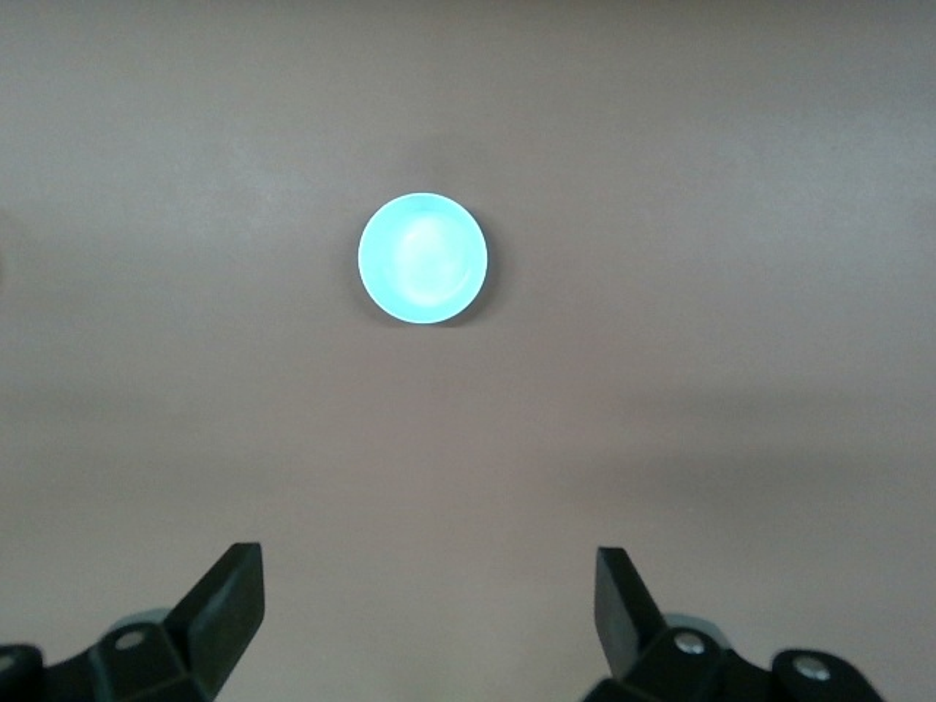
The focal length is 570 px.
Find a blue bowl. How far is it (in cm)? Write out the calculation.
Pixel: (423, 258)
Edges: (357, 258), (489, 258)
Size in the image = 489 - 357 = 132 px
Physical size ≈ 12.4 cm
Distance from the camera = focal length * physical size / size in the image = 570 * 12.4 / 132 = 53.5 cm
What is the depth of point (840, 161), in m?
0.536
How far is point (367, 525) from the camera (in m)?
0.614
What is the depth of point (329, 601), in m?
0.631
